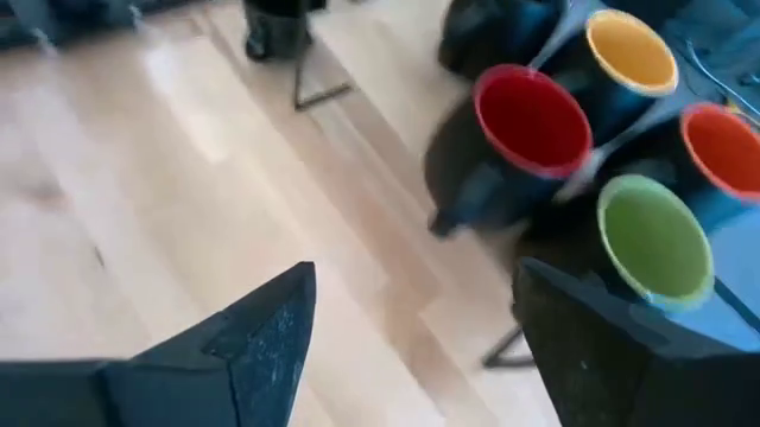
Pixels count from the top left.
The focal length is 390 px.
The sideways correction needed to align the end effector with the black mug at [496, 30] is 91 millimeters right.
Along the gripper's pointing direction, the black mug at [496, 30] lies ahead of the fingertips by 276 millimeters.
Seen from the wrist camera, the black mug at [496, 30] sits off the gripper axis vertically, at 89 millimeters up.
